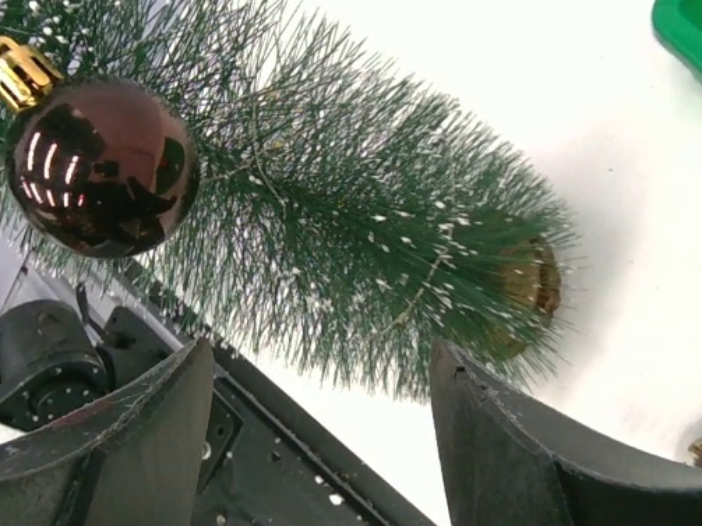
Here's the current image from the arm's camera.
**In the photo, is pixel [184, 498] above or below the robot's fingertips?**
Below.

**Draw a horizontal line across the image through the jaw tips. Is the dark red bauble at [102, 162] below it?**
No.

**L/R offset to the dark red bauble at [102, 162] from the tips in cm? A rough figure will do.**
Left 4 centimetres.

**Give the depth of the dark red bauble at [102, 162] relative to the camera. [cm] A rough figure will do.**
10 centimetres.

